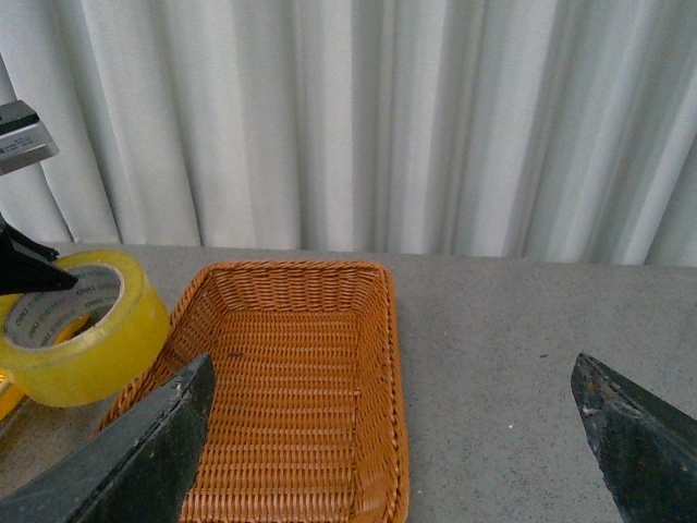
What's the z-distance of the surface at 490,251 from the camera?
72.1 cm
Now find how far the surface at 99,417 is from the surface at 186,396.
42.2 cm
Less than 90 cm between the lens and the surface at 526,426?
yes
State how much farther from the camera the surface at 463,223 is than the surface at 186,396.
63.9 cm
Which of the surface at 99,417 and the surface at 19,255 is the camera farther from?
the surface at 99,417
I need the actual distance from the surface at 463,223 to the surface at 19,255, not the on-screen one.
60.5 cm
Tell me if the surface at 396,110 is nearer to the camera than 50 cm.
no
